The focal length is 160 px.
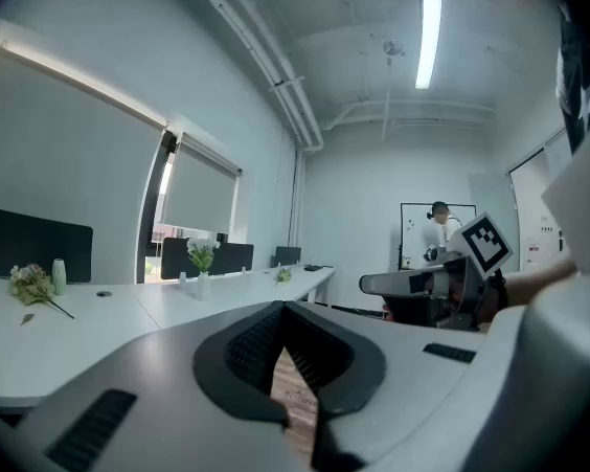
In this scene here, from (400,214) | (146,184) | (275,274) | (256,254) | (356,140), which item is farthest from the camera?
(356,140)

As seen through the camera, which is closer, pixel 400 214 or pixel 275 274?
pixel 275 274

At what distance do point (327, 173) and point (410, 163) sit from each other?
1475mm

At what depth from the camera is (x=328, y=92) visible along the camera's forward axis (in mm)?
2082

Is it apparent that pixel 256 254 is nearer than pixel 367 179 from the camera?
Yes

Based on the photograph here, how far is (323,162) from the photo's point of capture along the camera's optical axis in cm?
271.5

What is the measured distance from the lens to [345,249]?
98.91 inches

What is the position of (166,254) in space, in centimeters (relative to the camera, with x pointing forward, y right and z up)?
(68.8, -67.4, -11.0)

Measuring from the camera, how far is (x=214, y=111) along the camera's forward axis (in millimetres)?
915

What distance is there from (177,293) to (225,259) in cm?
49.5

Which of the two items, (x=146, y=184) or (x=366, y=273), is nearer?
(x=146, y=184)

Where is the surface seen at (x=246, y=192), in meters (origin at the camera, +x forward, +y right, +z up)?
(1.472, -0.476, 0.433)

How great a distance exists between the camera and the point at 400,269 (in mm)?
1938

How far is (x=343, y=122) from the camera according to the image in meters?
2.536

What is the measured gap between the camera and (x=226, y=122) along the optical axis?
104.6 cm

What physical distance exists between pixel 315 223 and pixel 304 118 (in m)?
1.719

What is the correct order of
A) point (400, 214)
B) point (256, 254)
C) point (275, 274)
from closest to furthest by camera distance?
point (275, 274) < point (256, 254) < point (400, 214)

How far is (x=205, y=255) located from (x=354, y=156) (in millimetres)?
2852

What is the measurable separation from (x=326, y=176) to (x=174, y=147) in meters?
2.356

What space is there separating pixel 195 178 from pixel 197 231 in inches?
17.23

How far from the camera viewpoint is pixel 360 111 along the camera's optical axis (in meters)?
2.317

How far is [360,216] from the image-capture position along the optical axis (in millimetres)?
2479

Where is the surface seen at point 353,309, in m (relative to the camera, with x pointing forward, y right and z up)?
(2.401, 0.943, -1.183)
